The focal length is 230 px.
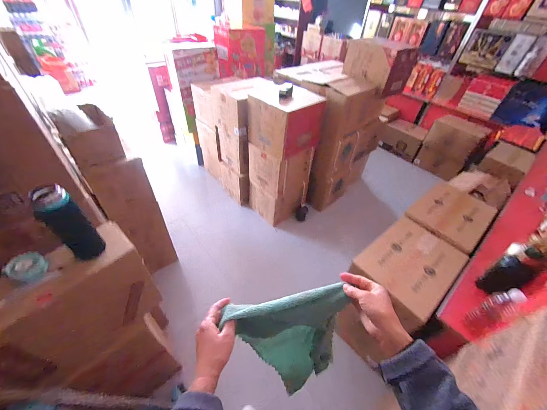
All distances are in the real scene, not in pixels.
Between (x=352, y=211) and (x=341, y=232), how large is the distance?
0.21 meters

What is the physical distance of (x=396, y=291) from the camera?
952 mm

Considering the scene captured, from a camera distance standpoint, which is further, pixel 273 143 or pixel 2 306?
pixel 273 143

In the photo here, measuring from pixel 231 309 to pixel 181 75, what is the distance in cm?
199.6

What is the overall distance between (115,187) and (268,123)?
0.87 m

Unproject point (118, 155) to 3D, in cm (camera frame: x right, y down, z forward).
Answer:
(-69.9, -22.5, 105.0)

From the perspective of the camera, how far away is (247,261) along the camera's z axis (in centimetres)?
191.7

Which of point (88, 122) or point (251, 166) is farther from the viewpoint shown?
point (251, 166)

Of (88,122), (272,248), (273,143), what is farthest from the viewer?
(272,248)

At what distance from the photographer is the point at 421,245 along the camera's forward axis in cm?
108.6

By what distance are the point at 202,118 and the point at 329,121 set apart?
103.5 centimetres

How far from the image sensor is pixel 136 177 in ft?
3.71

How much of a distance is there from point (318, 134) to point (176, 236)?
128.2 centimetres

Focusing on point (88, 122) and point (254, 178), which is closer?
point (88, 122)

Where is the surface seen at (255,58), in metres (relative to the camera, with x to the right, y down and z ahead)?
(-0.175, -1.402, 2.226)

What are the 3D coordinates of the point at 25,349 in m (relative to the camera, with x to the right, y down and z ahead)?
(-0.586, 0.342, 0.550)

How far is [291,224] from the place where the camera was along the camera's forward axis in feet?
6.51

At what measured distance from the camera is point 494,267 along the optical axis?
93.1cm

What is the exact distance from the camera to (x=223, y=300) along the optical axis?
464 mm

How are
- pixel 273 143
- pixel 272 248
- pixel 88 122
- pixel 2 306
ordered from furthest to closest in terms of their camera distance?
1. pixel 272 248
2. pixel 273 143
3. pixel 88 122
4. pixel 2 306

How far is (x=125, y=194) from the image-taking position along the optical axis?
1118 millimetres

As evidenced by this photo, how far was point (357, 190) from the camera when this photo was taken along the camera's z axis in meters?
1.99

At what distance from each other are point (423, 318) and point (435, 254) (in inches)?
13.12
